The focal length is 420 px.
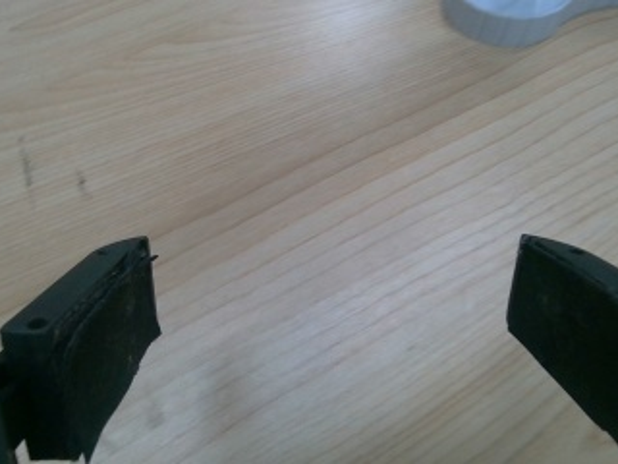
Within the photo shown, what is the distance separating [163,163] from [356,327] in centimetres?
10.5

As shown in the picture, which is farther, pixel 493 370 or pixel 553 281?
pixel 493 370

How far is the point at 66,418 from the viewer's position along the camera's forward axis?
0.06 meters

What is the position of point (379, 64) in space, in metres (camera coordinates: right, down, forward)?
(0.034, -0.080, 0.203)

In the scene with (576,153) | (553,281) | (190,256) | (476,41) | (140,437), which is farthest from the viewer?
(476,41)

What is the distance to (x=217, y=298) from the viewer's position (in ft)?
0.49

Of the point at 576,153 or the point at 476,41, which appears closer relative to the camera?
the point at 576,153

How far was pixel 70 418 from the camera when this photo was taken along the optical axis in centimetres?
6.3

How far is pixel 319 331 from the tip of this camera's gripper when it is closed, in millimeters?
41

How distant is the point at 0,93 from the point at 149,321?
0.18 m

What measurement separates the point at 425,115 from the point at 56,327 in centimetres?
17.0

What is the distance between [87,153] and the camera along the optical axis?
18.0 centimetres

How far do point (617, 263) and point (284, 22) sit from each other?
0.601 ft

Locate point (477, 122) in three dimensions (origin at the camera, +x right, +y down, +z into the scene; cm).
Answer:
(7.3, -4.8, 18.6)

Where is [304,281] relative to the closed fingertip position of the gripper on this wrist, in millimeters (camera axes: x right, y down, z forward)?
(-5, 10, 39)

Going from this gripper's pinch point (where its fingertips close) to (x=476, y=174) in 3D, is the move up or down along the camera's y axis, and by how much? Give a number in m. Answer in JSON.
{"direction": "up", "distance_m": 0.031}

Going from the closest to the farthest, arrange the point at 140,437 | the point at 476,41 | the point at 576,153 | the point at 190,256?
the point at 140,437 → the point at 190,256 → the point at 576,153 → the point at 476,41

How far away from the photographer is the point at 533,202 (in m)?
0.17

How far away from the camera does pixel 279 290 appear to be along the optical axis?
0.498 feet

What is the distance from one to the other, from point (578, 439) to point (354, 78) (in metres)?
0.16

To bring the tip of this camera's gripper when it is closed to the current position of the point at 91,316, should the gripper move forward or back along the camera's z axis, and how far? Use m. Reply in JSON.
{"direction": "back", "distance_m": 0.046}

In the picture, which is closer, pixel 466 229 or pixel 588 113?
pixel 466 229

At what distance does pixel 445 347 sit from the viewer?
0.14m

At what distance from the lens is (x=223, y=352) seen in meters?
0.14

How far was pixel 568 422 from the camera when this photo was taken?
0.436 ft

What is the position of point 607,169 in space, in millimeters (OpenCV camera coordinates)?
(121, -25, 176)
